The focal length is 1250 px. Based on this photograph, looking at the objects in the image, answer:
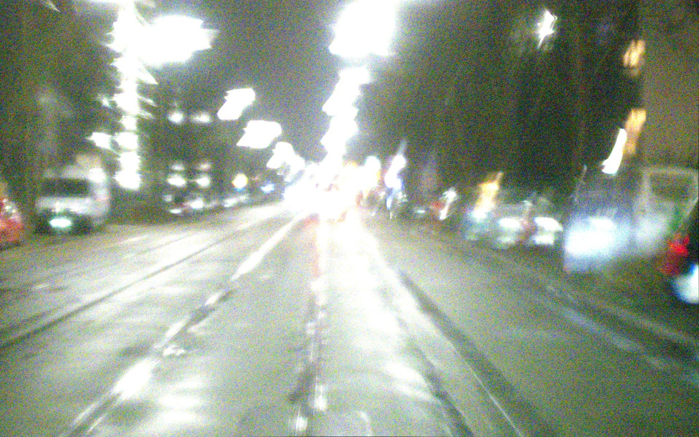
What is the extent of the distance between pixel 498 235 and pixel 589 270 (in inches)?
507

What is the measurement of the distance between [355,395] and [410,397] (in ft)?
1.34

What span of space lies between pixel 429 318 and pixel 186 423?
690 cm

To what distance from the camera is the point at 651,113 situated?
53.4m

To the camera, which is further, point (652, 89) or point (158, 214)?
point (158, 214)

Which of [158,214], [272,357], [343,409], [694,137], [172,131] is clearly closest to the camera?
[343,409]

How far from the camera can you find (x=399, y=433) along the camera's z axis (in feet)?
26.0

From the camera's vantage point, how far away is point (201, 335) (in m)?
12.7

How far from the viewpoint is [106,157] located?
5103 centimetres

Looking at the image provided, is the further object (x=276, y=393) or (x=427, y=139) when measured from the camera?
(x=427, y=139)

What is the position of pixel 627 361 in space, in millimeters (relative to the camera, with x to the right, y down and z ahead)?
(2641, 1382, 11773)

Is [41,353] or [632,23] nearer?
[41,353]

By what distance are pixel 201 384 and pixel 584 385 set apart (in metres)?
3.08

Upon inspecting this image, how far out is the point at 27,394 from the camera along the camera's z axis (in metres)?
9.27

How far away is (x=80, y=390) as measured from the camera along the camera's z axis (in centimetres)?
945

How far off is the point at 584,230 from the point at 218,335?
41.2ft

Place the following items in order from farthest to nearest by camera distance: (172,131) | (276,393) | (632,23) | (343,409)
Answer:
(172,131) → (632,23) → (276,393) → (343,409)

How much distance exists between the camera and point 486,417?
8.71m

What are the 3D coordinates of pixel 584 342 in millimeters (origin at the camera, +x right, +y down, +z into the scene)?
(2494, 1342, 13124)

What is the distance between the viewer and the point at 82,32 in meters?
39.3

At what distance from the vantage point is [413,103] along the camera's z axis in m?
74.0

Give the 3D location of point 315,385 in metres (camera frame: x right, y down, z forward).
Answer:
(-0.25, 1.34, 9.81)

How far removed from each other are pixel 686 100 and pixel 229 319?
4121 cm
